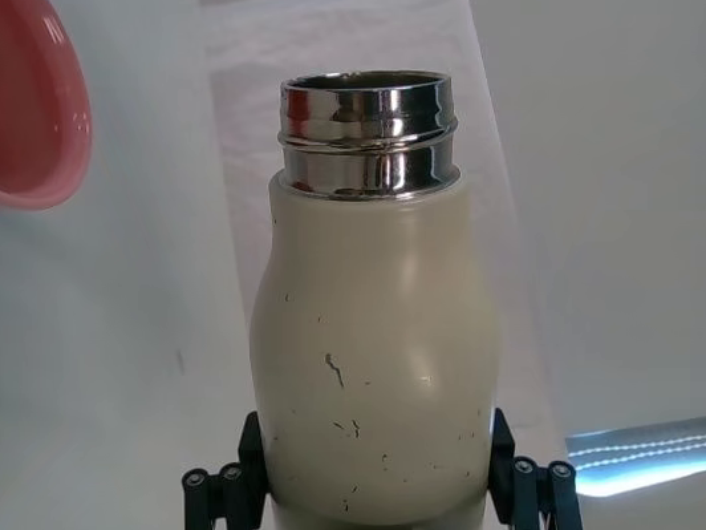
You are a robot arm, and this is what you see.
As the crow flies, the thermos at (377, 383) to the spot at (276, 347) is 1.1 inches.
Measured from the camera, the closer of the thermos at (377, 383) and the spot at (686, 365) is the thermos at (377, 383).
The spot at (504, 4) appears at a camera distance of 25.1 inches.
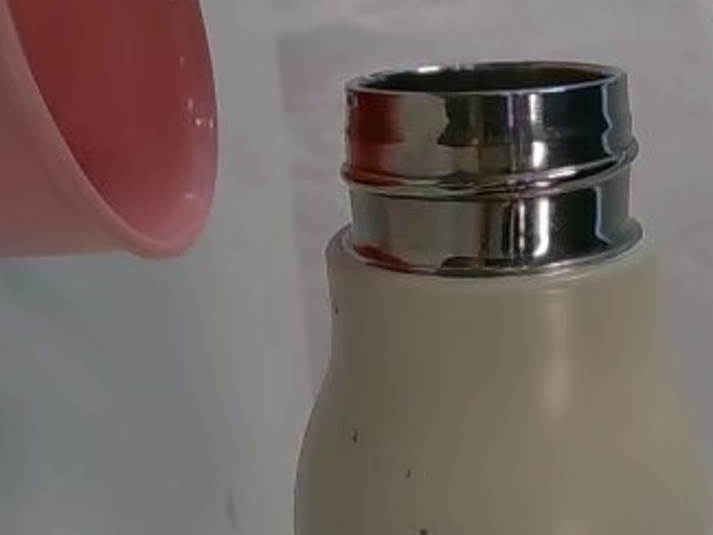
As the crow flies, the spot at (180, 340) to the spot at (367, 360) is 9.3 inches.
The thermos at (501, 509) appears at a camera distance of 4.6 inches.
